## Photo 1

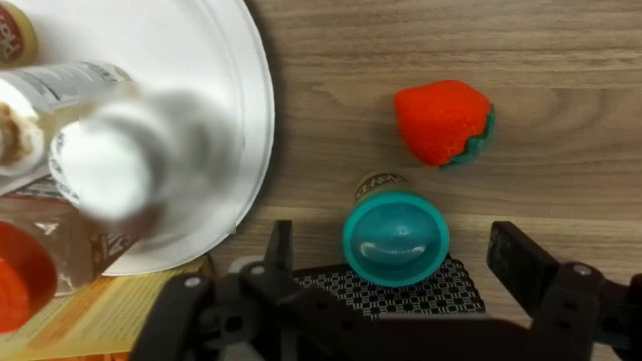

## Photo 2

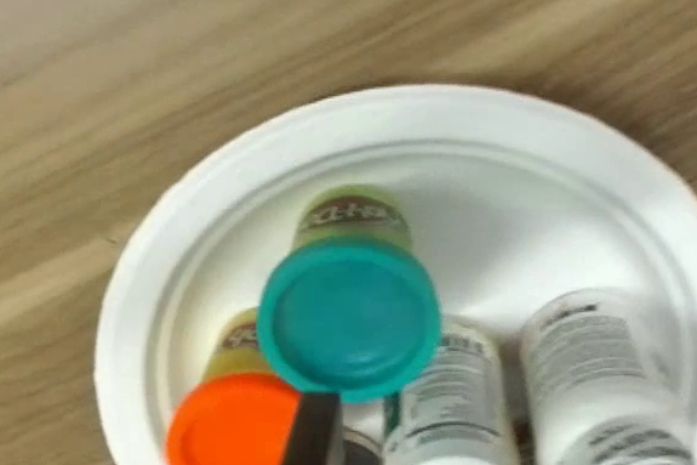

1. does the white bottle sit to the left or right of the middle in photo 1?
left
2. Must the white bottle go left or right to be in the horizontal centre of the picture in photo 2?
left
